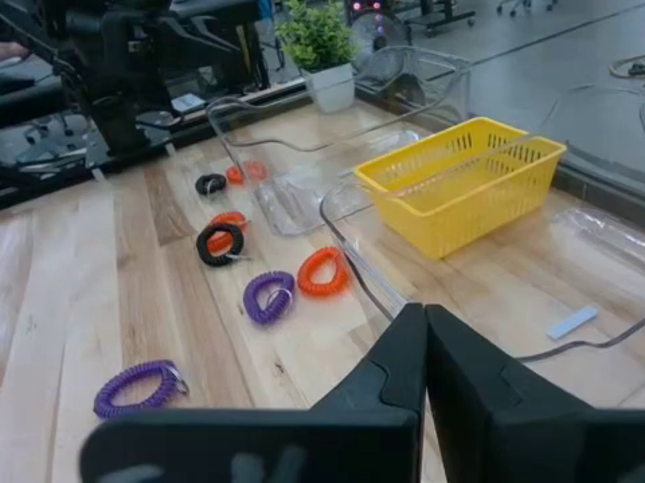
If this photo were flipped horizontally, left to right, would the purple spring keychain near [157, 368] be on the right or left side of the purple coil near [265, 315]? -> right
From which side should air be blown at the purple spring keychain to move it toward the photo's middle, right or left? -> left
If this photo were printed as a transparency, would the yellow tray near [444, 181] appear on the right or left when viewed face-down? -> left
